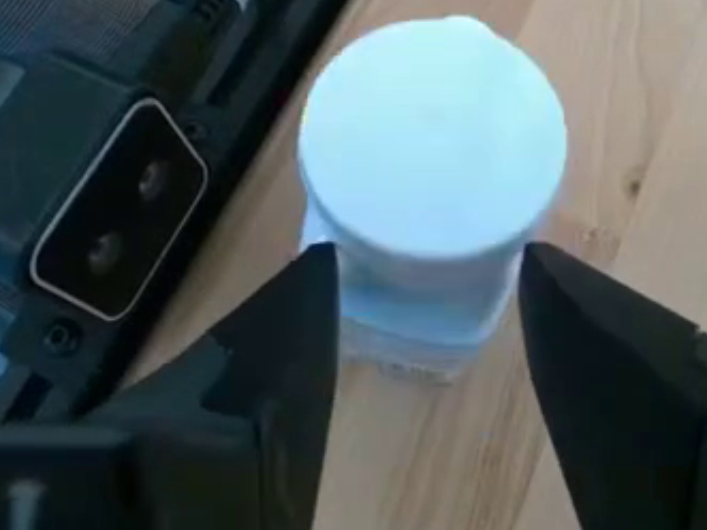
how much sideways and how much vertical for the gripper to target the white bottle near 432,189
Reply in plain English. Needs 0.2 cm left and 1.7 cm up to point at the white bottle near 432,189.
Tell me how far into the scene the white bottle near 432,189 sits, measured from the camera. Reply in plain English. Depth: 10.2 cm.
